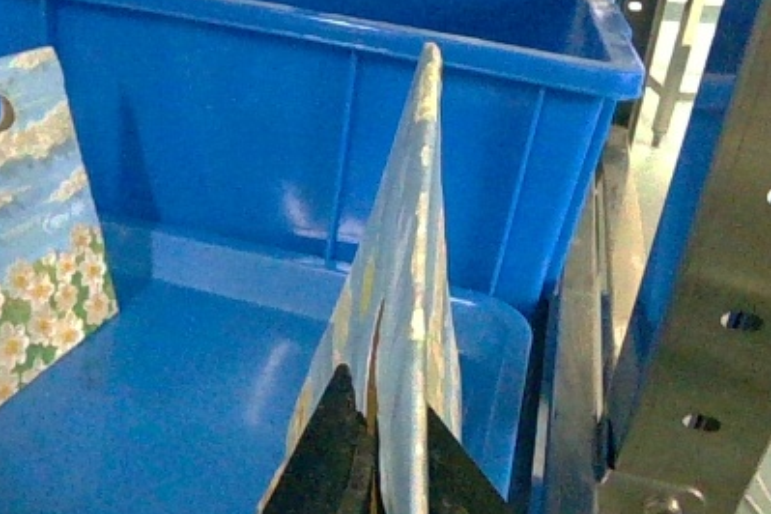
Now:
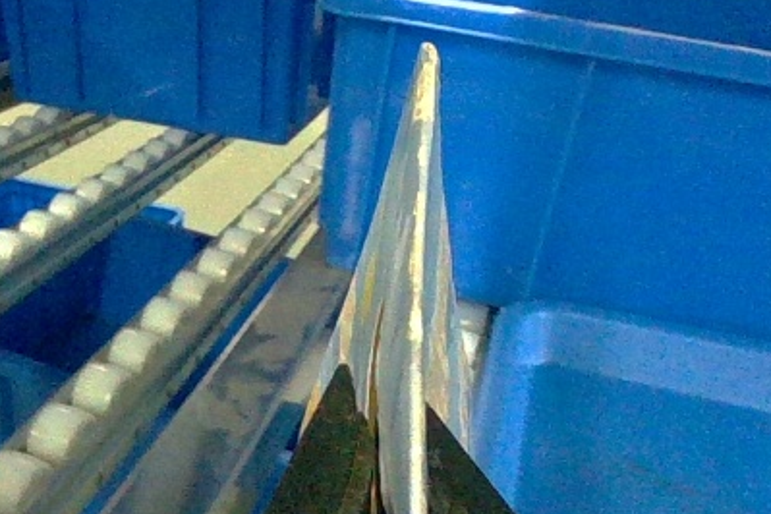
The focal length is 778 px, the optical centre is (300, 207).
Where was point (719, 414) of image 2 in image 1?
[216, 308]
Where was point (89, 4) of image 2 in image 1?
out of view
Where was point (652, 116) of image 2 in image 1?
[142, 52]
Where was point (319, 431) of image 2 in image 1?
on the gripper
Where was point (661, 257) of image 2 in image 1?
[181, 176]
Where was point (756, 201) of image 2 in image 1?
[237, 124]
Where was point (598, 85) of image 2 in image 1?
[96, 26]
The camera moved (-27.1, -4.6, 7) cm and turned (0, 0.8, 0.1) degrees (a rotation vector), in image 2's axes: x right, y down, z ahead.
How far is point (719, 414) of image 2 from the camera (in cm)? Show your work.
Same point in image 1: (216, 308)
Lens distortion: small
Corrected for the turn = (216, 308) rotated by (0, -0.8, -0.1) degrees = (205, 308)
Shift in x = 205 - 719 = -514 px
Pixels from centre = 205 - 300 = -95 px
Depth = (focal length * move right - pixels from centre * move ahead) / shift = (778 * (-27.1) - (-95) * 7) / (-514) = (-21083.8 - (-665)) / (-514) = -20418.8 / (-514) = 39.7 cm
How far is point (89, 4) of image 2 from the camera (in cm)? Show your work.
Same point in image 1: out of view, so can't triangulate
Estimated depth: about 73.6 cm
